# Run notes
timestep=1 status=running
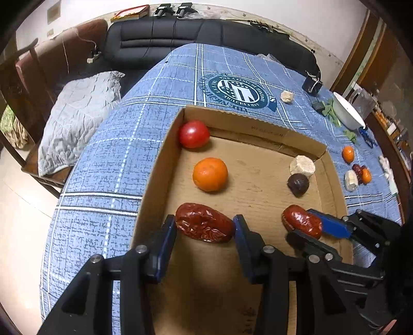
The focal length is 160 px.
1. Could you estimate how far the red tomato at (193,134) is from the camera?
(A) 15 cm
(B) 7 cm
A
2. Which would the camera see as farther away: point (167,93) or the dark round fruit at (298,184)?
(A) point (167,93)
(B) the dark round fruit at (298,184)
A
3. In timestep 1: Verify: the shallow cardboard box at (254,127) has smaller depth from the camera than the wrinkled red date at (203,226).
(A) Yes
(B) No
B
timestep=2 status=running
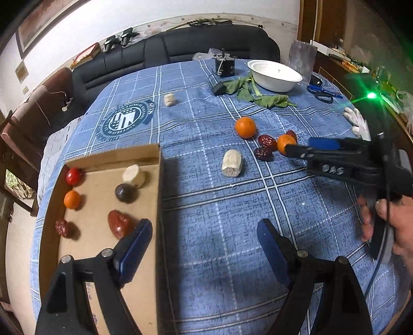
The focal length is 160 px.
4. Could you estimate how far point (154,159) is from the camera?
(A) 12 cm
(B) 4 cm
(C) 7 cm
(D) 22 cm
D
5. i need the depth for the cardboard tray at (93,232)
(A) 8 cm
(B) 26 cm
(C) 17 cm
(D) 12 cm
C
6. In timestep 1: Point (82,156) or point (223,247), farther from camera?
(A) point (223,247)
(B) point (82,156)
B
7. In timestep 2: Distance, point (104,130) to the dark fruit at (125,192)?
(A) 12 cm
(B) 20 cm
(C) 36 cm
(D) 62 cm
B
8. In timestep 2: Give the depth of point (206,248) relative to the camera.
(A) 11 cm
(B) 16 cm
B
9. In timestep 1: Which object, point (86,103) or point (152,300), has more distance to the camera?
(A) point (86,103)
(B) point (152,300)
A
